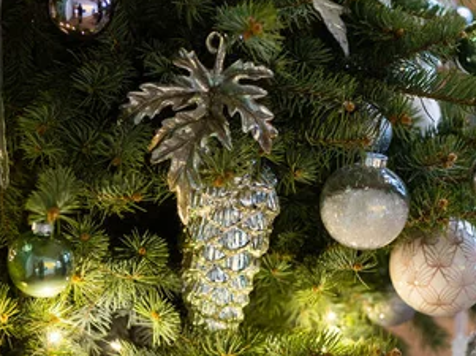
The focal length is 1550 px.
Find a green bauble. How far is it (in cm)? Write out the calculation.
Pixel: (41, 263)
Edge pixels: (34, 223), (46, 296)
Span in the image = sqrt((46 - 34)**2 + (296 - 223)**2) = 74 px
Actual span ~ 4.6 cm
Depth = focal length * actual span / span in the image = 1550 * 4.6 / 74 = 96.4 cm
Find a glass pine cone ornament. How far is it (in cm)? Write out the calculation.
Pixel: (226, 246)
Edge pixels: (204, 326), (256, 165)
Span in the image = sqrt((256 - 204)**2 + (326 - 165)**2) = 169 px
Actual span ~ 11.1 cm
Depth = focal length * actual span / span in the image = 1550 * 11.1 / 169 = 101.8 cm
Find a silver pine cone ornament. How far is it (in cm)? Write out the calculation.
Pixel: (225, 203)
Edge pixels: (209, 38), (228, 326)
Span in the image = sqrt((228 - 209)**2 + (326 - 38)**2) = 289 px
Actual span ~ 18.7 cm
Depth = focal length * actual span / span in the image = 1550 * 18.7 / 289 = 100.3 cm
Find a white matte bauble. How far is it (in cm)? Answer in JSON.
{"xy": [443, 269], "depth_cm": 102.6}
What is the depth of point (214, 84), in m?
0.97
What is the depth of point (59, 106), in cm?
99.8
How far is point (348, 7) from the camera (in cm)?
104.0
